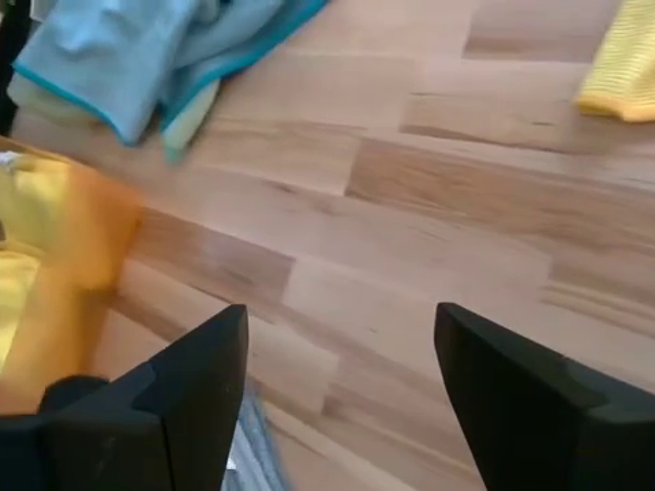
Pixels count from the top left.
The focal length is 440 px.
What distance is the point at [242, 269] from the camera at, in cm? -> 29.7cm from the camera.
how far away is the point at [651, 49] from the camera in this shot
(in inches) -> Around 7.6in.
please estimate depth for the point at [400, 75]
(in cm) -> 26.8cm from the camera.
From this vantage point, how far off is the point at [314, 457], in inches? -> I'd estimate 9.6in.
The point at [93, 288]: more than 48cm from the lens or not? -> no
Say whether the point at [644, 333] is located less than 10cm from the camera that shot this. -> no
